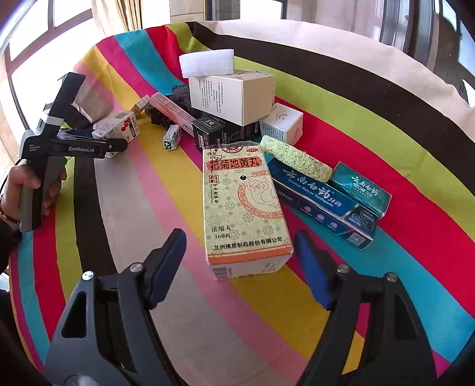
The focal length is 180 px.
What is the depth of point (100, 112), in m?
0.293
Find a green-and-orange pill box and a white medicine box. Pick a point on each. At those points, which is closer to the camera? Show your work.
Green-and-orange pill box: pixel (245, 207), depth: about 10.8 cm
White medicine box: pixel (118, 127), depth: about 20.9 cm
Depths: 10.8 < 20.9
Closer to the camera: green-and-orange pill box
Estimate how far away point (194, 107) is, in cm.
22.0
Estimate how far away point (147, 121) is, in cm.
27.4
